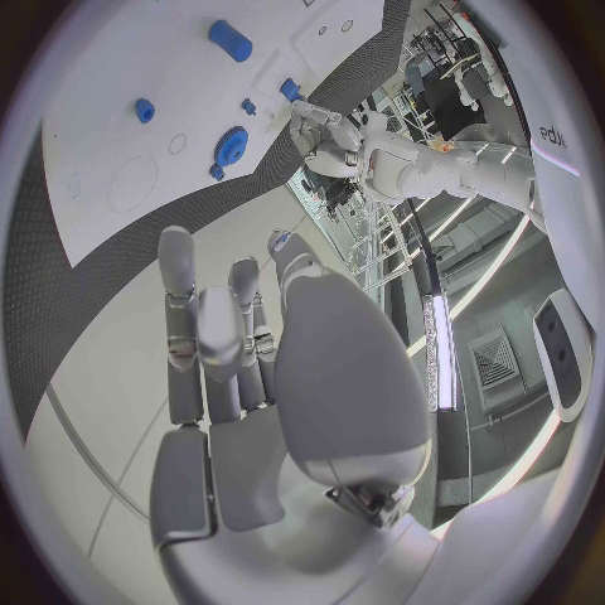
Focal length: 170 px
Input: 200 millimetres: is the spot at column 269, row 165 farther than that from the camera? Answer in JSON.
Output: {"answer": true}
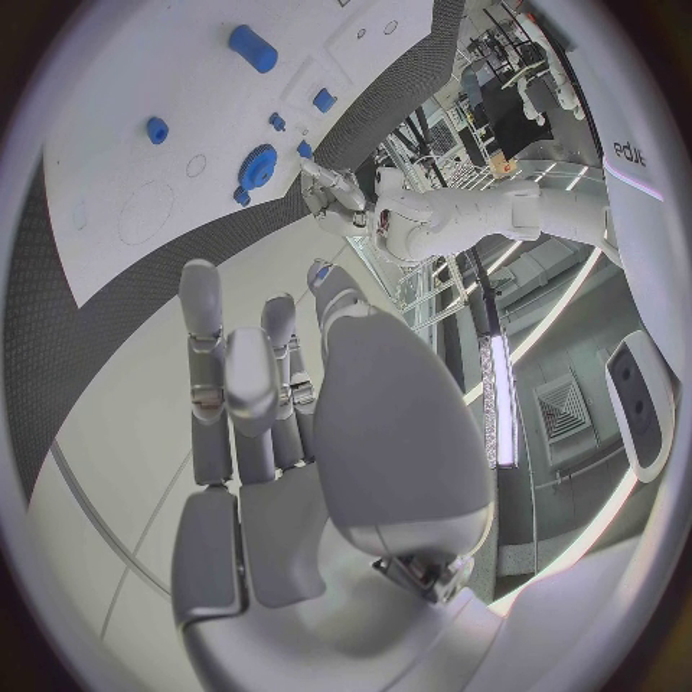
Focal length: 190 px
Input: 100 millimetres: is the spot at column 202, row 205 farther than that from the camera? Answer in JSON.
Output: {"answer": true}
